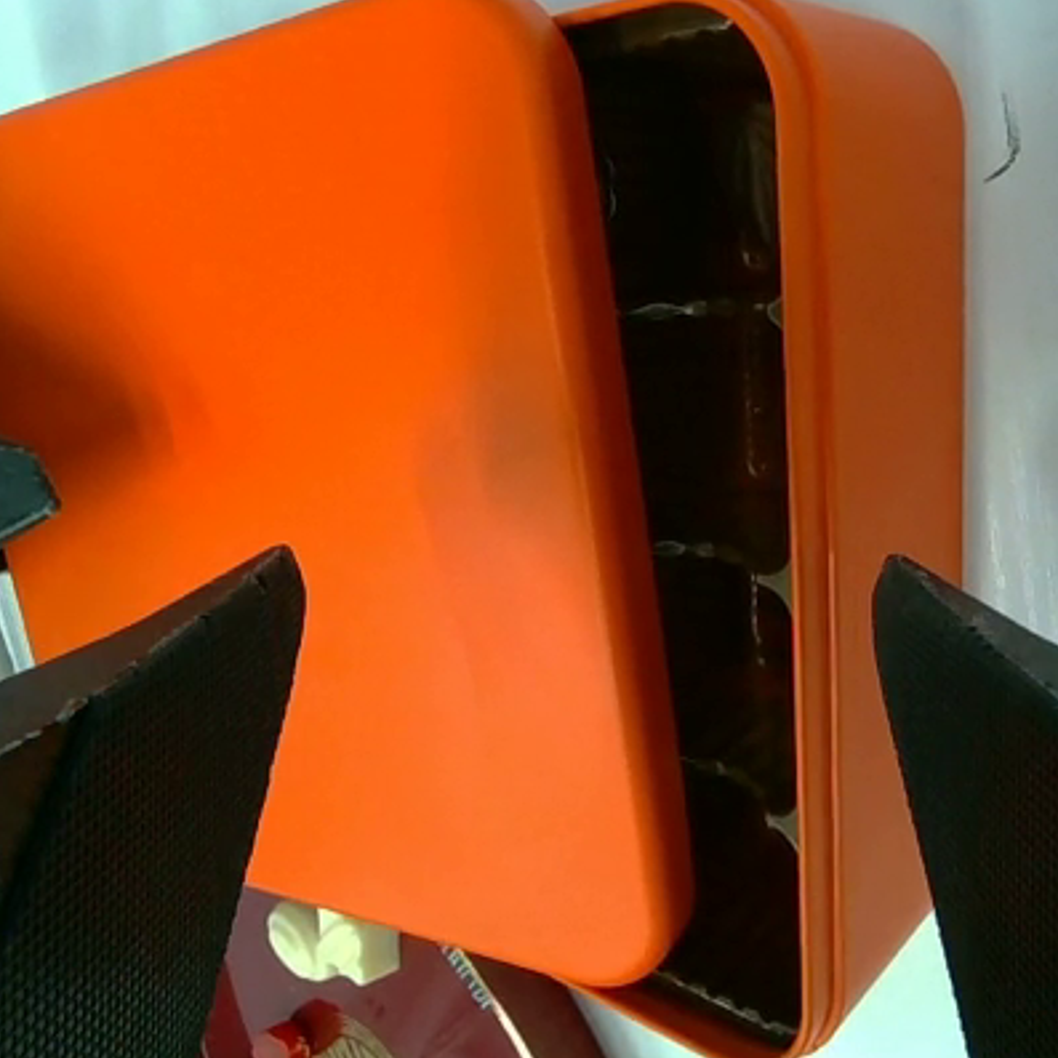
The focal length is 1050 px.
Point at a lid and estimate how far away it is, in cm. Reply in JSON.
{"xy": [275, 283], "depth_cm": 18.6}
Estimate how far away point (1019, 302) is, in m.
0.185
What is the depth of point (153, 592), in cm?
22.2
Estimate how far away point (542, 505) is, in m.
0.171
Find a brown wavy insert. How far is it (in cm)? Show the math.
Pixel: (680, 94)
Edges: (665, 10), (757, 1032)
Span in the image = √((757 − 665)² + (1032 − 10)²) = 1026 px
True span ≈ 17.2 cm
Distance from the camera = focal length × true span ÷ span in the image = 1050 × 17.2 ÷ 1026 = 17.6 cm
